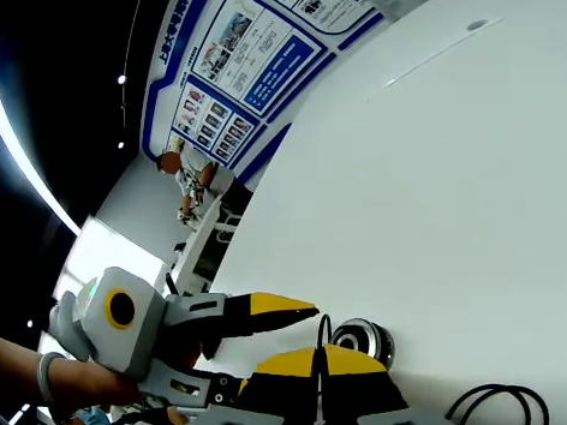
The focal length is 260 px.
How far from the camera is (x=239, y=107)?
2.716 metres

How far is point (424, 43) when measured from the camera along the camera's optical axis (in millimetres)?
345

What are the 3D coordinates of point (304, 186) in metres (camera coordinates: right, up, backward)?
(0.034, 0.043, -0.420)

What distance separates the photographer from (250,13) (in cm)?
174.3

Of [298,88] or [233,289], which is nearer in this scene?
[233,289]

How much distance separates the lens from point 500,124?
0.134 meters

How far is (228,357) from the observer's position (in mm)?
313

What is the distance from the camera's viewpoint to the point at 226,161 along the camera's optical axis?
11.823 ft

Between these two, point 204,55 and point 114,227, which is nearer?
point 204,55

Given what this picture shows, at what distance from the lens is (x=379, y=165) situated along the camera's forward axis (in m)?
0.259

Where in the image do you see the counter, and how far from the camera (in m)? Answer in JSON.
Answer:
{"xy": [507, 171], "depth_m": 0.115}

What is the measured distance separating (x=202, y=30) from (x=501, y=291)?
2.832 metres

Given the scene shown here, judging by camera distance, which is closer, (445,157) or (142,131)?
(445,157)

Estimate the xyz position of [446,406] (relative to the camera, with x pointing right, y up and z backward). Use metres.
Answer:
(0.075, -0.094, -0.076)

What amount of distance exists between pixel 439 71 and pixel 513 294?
302 millimetres

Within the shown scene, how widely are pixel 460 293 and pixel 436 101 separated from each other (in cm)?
21.8

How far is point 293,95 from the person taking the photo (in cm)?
238.9

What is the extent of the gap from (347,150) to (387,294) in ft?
0.805
